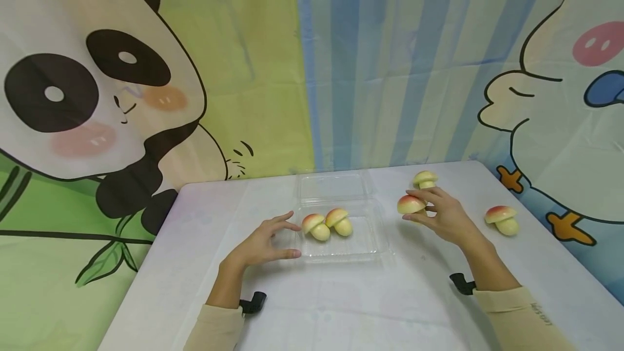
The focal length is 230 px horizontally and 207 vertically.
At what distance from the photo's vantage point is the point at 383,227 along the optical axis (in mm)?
589

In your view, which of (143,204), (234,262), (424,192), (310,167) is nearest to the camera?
(234,262)

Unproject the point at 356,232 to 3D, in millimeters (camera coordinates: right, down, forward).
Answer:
(107, 160, 583)

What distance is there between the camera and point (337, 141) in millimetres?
673

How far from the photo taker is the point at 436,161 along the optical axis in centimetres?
77.0

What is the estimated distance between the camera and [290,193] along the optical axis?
2.258ft

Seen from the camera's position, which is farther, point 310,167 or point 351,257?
point 310,167

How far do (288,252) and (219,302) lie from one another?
5.96 inches

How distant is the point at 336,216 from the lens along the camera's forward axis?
0.55 meters

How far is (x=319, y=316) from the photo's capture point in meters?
0.45

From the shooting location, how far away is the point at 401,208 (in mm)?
511

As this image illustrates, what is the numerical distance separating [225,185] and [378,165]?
19.95 inches

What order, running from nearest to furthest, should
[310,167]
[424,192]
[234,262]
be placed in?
[234,262] < [424,192] < [310,167]

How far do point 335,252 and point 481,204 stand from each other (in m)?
0.42

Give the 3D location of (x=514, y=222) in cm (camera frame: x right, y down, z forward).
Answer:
(47.9, 12.4, 54.7)

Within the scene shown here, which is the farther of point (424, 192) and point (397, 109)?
point (397, 109)

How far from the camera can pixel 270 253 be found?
453 mm

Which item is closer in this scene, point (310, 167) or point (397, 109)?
point (397, 109)

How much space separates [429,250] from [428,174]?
238mm

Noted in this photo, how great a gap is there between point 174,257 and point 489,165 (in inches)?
38.60

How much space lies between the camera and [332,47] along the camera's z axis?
0.48m

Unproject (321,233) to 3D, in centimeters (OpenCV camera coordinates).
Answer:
(1.8, 15.6, 56.0)

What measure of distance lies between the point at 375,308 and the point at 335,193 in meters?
0.33
